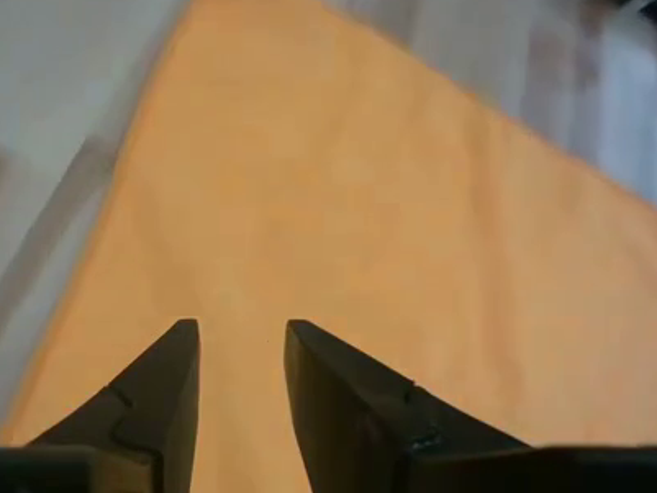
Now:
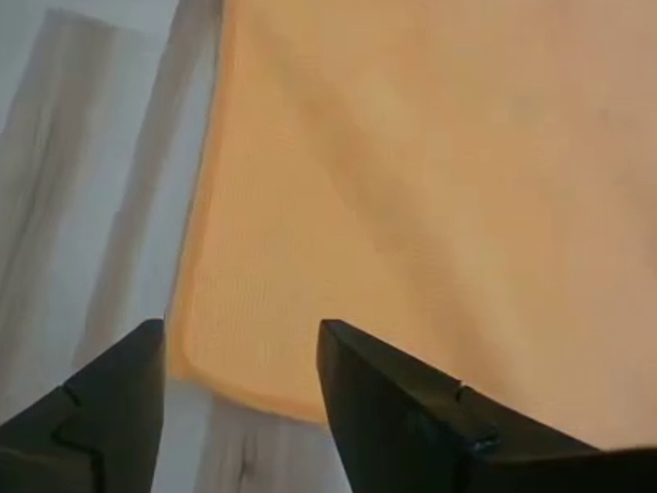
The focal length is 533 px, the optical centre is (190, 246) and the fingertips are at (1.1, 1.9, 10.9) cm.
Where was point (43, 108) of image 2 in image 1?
out of view
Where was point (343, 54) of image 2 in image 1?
[205, 234]
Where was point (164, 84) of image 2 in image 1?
[43, 225]
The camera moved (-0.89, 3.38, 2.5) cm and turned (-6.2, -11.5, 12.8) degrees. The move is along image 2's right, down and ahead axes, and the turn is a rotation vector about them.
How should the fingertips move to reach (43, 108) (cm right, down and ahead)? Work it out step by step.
Same point in image 1: out of view, so can't triangulate
Estimated depth ≈ 17.6 cm
Right of the camera = (x − centre x) × depth ÷ focal length = (43 − 190) × 17.6 ÷ 533 = -4.9 cm
Down from the camera = (y − centre y) × depth ÷ focal length = (108 − 246) × 17.6 ÷ 533 = -4.6 cm
From the fingertips = (right, down, depth) − fingertips = (-4.9, -4.6, 17.6) − (1.1, 1.9, 10.9) = (-6.0, -6.5, 6.7) cm
Is that point where the fingertips would close? no
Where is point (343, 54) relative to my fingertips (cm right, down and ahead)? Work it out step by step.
Same point in image 1: (205, 234)
Lens distortion: small
Without the rotation = (205, 234) rotated by (6.2, 11.5, -12.8) degrees = (304, 160)
Parallax in y = 160 − 54 = 106 px
Pixels from centre = 160 − 246 = -86 px
Depth = (focal length × move down − pixels from centre × move ahead) ÷ parallax = (533 × 3.38 − (-86) × 2.5) ÷ 106 = (1801.54 − (-215)) ÷ 106 = 2016.54 ÷ 106 = 19.0 cm
Right of the camera = (x − centre x) × depth ÷ focal length = (343 − 190) × 19.0 ÷ 533 = 5.5 cm
Down from the camera = (y − centre y) × depth ÷ focal length = (54 − 246) × 19.0 ÷ 533 = -6.8 cm
From the fingertips = (right, down, depth) − fingertips = (5.5, -6.8, 19.0) − (1.1, 1.9, 10.9) = (4.4, -8.7, 8.1) cm
Is that point where the fingertips would close? no
